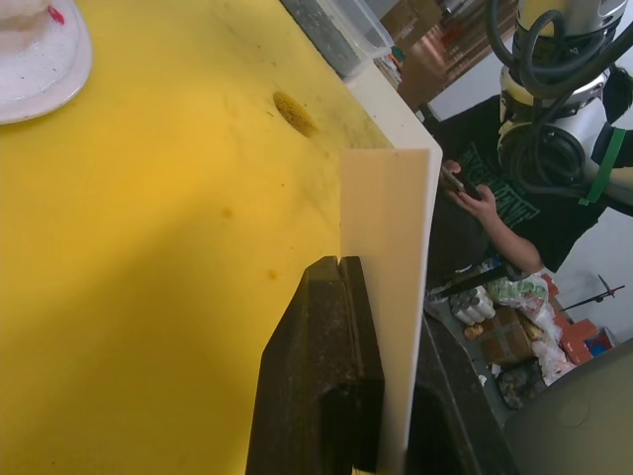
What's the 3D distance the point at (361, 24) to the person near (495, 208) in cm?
About 66 centimetres.
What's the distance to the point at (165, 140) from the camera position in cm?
About 18 centimetres.
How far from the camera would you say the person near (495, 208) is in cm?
About 98 centimetres.
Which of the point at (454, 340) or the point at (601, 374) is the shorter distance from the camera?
The point at (454, 340).
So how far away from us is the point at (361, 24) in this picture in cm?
About 47 centimetres.
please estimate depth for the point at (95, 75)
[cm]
About 17 centimetres.
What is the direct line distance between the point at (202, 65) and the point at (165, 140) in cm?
About 8 centimetres.
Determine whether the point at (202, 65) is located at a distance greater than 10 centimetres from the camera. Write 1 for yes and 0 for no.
1
